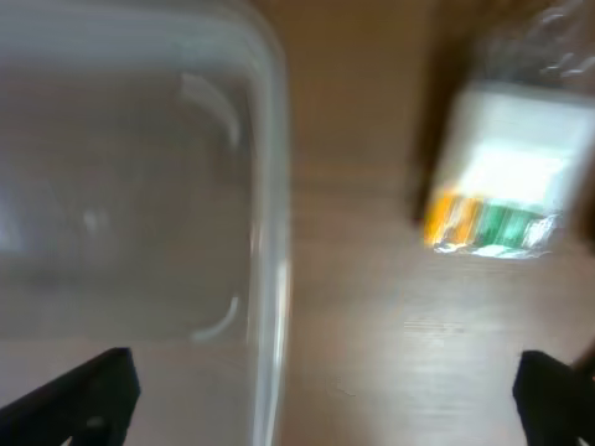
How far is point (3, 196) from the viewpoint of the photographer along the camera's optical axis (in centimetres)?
22.0

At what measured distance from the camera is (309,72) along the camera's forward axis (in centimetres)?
20.6

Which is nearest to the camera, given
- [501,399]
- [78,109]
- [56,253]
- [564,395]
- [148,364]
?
[564,395]

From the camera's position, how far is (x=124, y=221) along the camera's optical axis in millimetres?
226

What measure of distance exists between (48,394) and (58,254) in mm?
183

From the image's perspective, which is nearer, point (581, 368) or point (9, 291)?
point (9, 291)

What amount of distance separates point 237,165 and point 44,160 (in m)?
0.099

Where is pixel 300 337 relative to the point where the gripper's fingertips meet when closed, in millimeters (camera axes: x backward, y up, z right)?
(-160, -38, -3)

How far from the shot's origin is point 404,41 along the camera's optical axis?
20.3cm

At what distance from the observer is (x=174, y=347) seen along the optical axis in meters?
0.252

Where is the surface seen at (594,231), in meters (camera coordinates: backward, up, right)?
(-0.240, -0.005, 0.187)

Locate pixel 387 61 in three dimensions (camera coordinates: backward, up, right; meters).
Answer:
(-0.206, 0.084, 0.047)

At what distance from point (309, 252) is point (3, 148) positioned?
6.62 inches

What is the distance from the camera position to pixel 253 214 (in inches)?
8.99

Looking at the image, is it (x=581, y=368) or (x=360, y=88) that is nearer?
(x=360, y=88)

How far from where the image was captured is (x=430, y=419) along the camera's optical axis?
0.920ft

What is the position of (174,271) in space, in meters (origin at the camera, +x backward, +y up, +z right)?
(-0.237, -0.028, -0.071)

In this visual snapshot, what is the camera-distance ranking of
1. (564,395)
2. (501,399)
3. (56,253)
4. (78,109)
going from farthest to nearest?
(501,399)
(56,253)
(78,109)
(564,395)

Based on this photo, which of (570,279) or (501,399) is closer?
(570,279)

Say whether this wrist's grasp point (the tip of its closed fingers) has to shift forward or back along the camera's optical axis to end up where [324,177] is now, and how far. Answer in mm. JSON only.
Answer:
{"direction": "forward", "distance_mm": 128}

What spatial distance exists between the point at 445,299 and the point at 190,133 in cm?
18.2

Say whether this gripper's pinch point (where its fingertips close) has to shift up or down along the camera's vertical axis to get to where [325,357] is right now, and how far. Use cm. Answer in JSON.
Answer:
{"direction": "down", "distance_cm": 5.2}

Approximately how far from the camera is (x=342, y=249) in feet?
0.777

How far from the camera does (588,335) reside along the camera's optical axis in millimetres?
264

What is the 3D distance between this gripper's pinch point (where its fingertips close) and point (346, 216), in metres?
0.143

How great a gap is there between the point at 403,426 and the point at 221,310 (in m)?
0.156

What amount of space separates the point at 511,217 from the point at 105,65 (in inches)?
8.59
